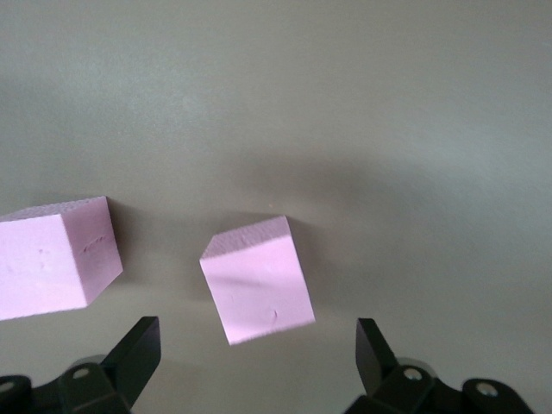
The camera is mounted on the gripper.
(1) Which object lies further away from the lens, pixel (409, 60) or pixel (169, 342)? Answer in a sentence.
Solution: Pixel (169, 342) is further.
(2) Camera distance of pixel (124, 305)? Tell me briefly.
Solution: Maybe 27.6 cm.
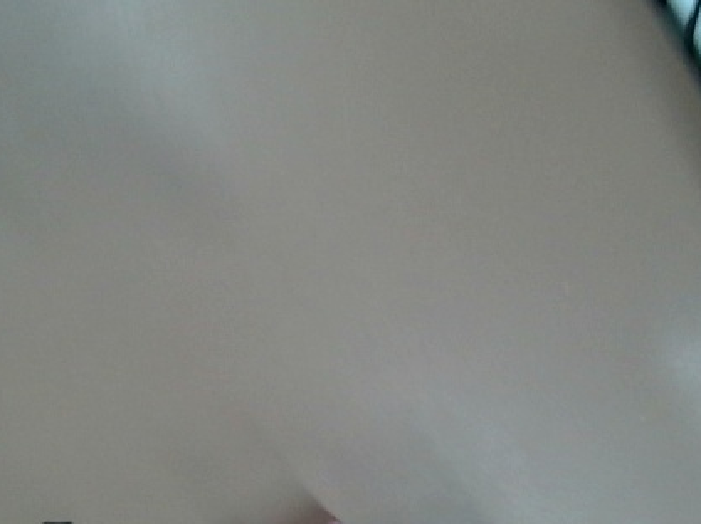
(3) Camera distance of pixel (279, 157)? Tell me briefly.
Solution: Maybe 39.3 cm.
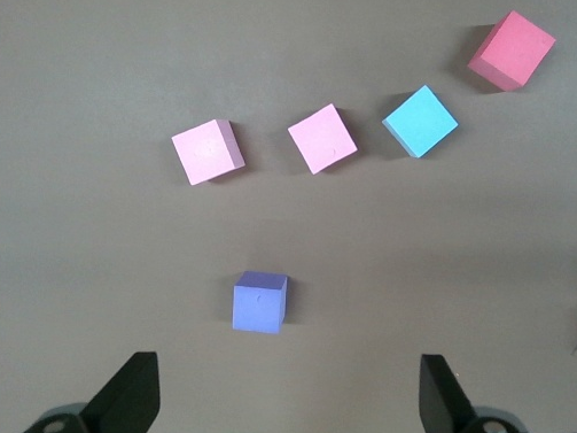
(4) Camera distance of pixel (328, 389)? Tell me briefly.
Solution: Maybe 63.8 cm.
